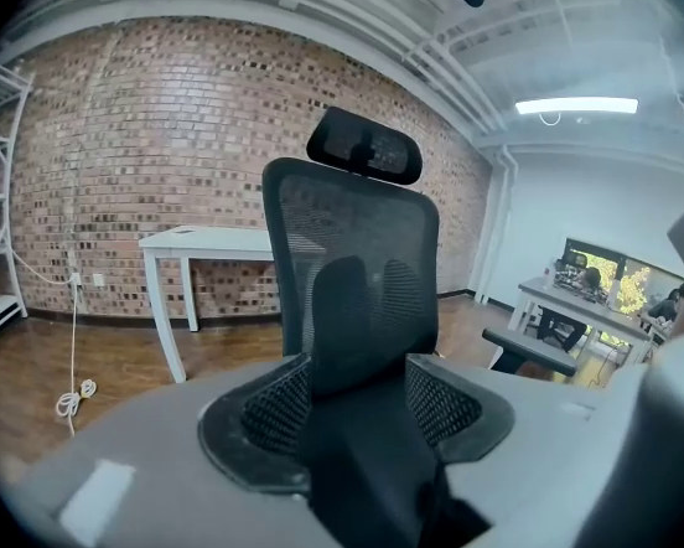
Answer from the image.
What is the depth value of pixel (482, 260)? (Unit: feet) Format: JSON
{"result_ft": 8.6}
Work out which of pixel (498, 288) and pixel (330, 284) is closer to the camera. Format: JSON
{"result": "pixel (330, 284)"}
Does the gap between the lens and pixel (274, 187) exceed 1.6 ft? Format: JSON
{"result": false}
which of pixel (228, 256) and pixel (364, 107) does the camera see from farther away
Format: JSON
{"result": "pixel (364, 107)"}
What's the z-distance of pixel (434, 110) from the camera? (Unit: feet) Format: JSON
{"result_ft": 5.0}
